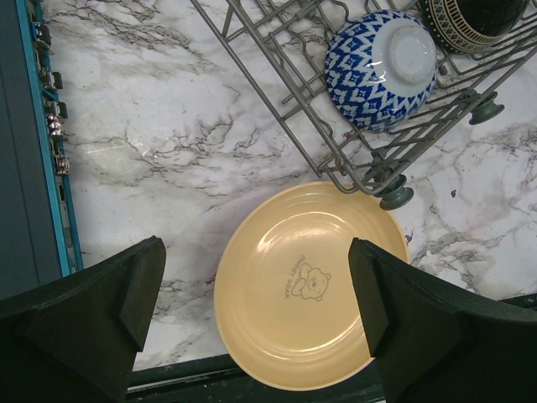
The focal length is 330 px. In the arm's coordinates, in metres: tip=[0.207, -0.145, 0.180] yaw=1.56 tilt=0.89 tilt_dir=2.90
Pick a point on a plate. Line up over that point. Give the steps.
Plate: pixel (288, 314)
Going straight down, the gripper lands at: (214, 222)
Offset right in the image ≈ 0.070 m
Offset up in the image ≈ -0.091 m
Image right, in the arm's axes = (cos(yaw), sin(yaw)) = (cos(1.56), sin(1.56)) = (0.011, 1.000)
Image up, in the arm's axes = (-sin(yaw), cos(yaw)) = (-1.000, 0.011)
Move = offset right × image right + offset up × image up = 0.070 × (0.011, 1.000) + (-0.091) × (-1.000, 0.011) = (0.092, 0.069) m
Target = tip + move = (0.207, -0.145) + (0.092, 0.069) = (0.299, -0.076) m
Distance to move = √(0.092² + 0.069²) = 0.115 m
Lined up before the move (within 0.02 m)? 0.115 ≥ 0.02, so no
